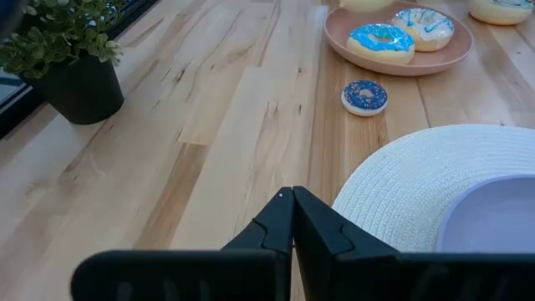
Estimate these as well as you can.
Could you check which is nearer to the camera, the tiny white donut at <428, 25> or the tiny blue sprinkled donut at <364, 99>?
the tiny blue sprinkled donut

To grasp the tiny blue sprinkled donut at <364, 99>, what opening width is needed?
1.9in

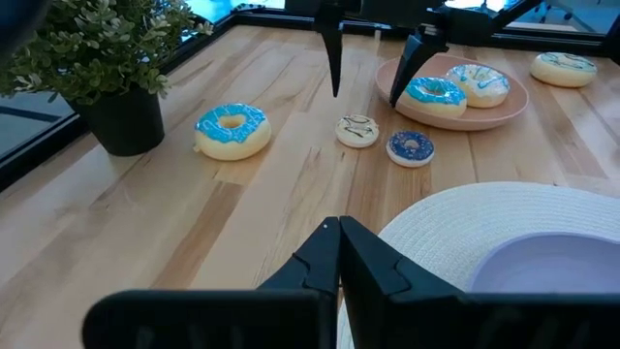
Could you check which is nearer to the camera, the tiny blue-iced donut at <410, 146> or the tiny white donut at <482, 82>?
the tiny blue-iced donut

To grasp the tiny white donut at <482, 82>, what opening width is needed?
2.5in

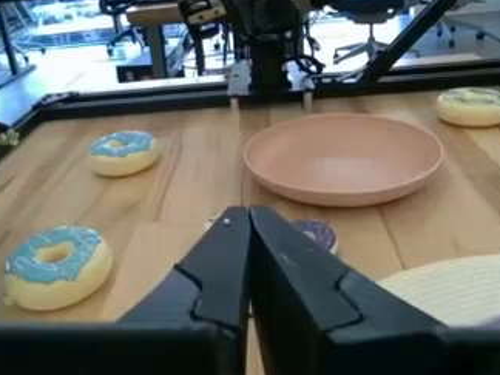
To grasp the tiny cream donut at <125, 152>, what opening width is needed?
2.9in

